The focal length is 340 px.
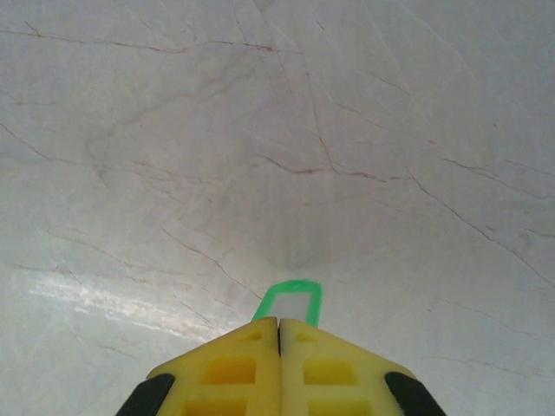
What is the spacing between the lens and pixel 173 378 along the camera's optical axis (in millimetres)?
62

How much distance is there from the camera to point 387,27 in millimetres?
142

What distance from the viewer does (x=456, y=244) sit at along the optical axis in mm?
151

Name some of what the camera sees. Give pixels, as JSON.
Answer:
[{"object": "mint-green-headed key", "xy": [293, 302]}]

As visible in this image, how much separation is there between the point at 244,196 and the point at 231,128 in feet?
0.096

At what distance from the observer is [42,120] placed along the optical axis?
0.471 feet

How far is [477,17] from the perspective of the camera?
0.143 meters

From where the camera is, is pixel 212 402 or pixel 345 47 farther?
pixel 345 47

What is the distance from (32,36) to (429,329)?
0.702 feet

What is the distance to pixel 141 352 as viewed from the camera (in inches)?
6.04

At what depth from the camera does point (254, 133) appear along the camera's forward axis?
0.477ft

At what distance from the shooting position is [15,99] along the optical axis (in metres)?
0.142

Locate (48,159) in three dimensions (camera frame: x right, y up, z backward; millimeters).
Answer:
(-96, 22, -145)

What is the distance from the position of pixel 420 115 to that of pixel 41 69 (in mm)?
162

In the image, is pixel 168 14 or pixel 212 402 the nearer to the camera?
pixel 212 402

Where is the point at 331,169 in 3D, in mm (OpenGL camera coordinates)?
(25, 17, -147)

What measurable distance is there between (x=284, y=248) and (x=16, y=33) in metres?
0.143
